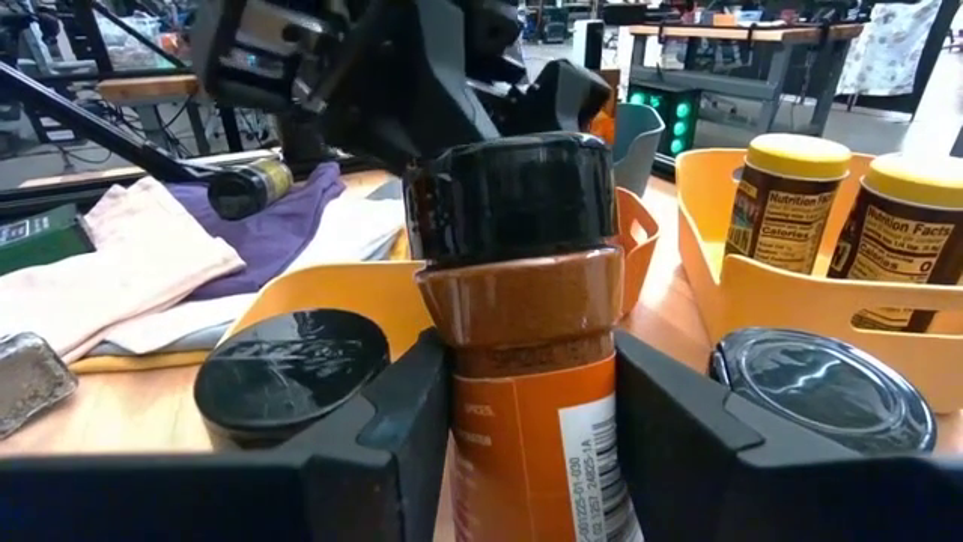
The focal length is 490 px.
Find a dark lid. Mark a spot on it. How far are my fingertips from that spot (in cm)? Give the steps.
Where the fingertips would meet: pixel (528, 355), depth ≈ 10.9 cm
Dark lid: pixel (509, 200), depth ≈ 8.5 cm
Ahead = object depth - fingertip depth = 8.5 - 10.9 = -2.4 cm
Right of the fingertips ≈ -0.6 cm
Down from the fingertips ≈ -3.1 cm
Total distance = √(ahead² + right² + down²) = √((-2.4)² + (-0.6)² + (-3.1)²) = 4.0 cm
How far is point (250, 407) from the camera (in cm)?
10.2
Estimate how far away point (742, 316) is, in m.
0.239
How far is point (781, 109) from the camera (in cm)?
353.2
